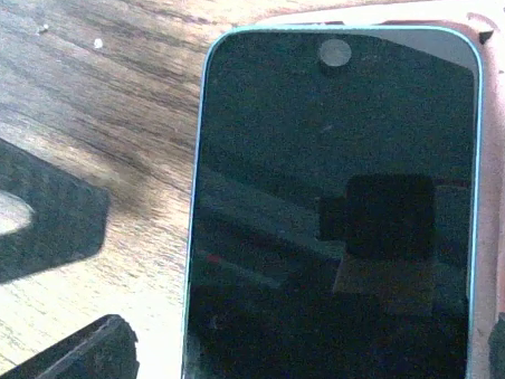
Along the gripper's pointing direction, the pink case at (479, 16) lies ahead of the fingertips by 0.05 m.
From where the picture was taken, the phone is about 0.10 m away.
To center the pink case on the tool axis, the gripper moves 0.04 m right and 0.06 m up.
